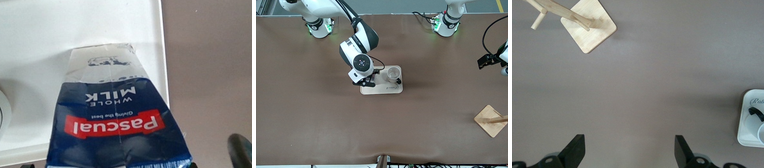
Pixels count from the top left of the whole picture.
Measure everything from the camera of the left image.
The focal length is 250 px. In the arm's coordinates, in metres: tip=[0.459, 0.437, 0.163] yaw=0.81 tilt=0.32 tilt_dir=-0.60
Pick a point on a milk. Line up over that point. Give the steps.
Milk: at (118, 133)
Spot straight below the gripper: (108, 69)
Offset right in the picture ≈ 0.007 m
Offset up in the picture ≈ 0.037 m, ignoring height (the point only appears below the landing spot because of the viewpoint)
Picture right, in the arm's axes = (cos(yaw), sin(yaw)) = (cos(0.81), sin(0.81)) = (0.689, 0.724)
Picture up, in the arm's axes = (-sin(yaw), cos(yaw)) = (-0.724, 0.689)
Move = offset right × picture right + offset up × picture up = 0.007 × (0.689, 0.724) + 0.037 × (-0.724, 0.689) = (-0.022, 0.031) m
Target = tip + move = (0.459, 0.437) + (-0.022, 0.031) = (0.437, 0.468) m
Length of the move = √((-0.022)² + 0.031²) = 0.038 m
Lined up already (within 0.02 m)? 0.038 ≥ 0.02, so no
